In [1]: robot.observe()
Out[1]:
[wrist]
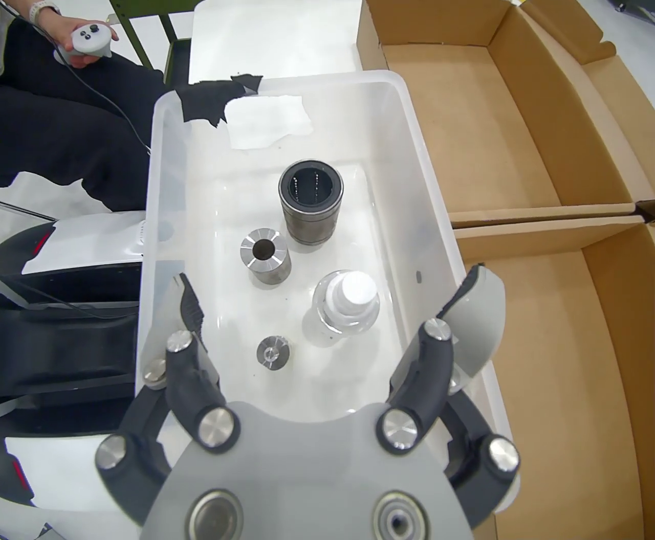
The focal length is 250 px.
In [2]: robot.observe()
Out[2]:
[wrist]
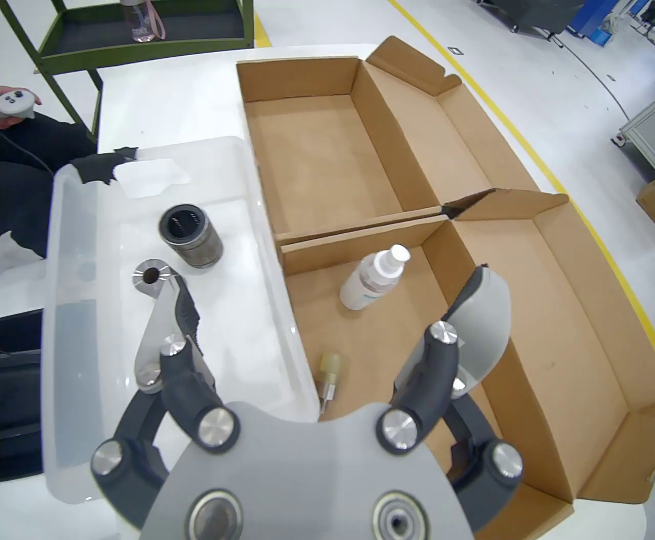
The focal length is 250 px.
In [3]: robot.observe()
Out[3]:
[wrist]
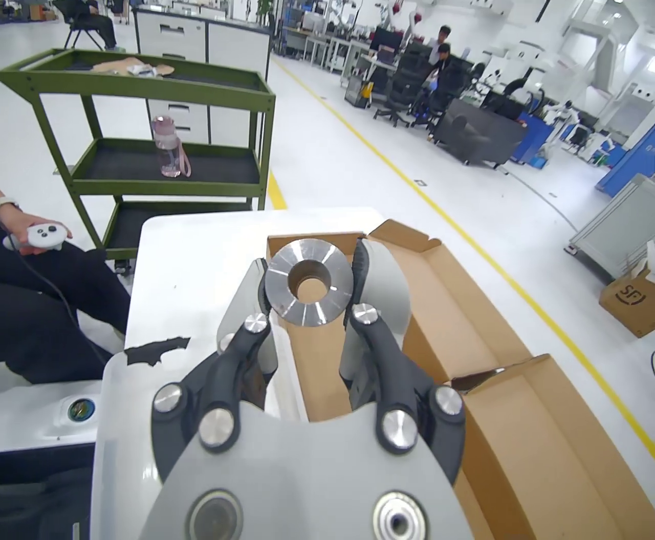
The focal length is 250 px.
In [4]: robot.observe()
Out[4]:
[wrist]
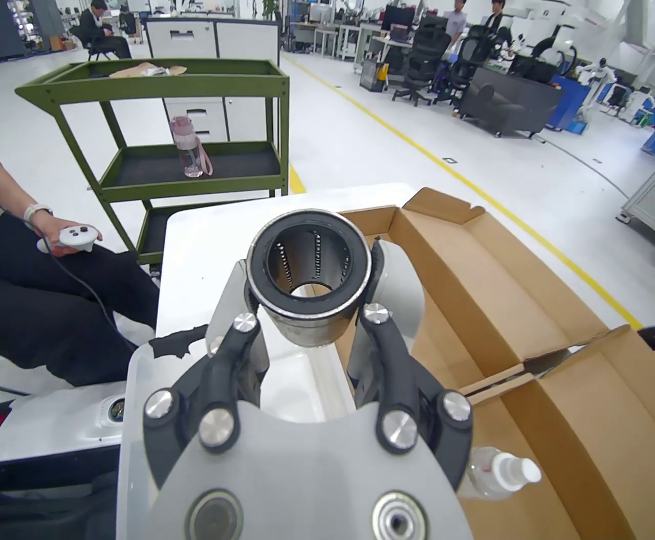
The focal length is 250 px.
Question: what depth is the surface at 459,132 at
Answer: 2.780 meters.

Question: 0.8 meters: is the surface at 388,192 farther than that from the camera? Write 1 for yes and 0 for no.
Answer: 0

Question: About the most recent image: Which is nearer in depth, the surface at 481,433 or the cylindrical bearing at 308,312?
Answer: The cylindrical bearing at 308,312.

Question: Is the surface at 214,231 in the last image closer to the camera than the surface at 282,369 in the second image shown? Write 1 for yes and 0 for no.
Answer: 0

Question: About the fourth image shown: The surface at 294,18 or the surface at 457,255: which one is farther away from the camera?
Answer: The surface at 294,18.

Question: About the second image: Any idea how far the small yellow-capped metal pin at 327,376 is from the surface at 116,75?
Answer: 0.641 meters.

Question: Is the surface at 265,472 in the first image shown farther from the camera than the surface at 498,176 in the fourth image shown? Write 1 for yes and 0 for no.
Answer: 0

